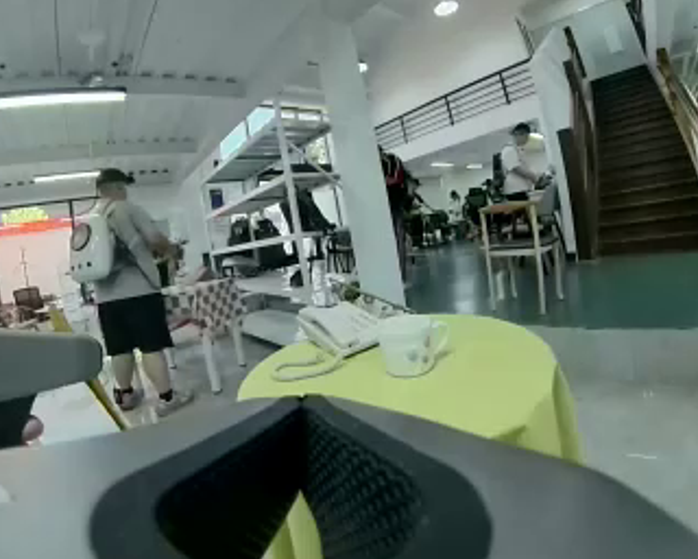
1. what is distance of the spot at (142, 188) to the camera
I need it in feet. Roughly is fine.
16 ft, roughly.
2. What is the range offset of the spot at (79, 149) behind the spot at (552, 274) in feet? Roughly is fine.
The spot at (79, 149) is 3 ft farther back.
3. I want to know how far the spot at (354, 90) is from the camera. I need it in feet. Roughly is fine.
Its depth is about 7 ft.
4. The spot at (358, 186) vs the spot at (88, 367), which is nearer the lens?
The spot at (88, 367) is the nearer one.
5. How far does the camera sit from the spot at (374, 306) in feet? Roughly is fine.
Its depth is about 7 ft.
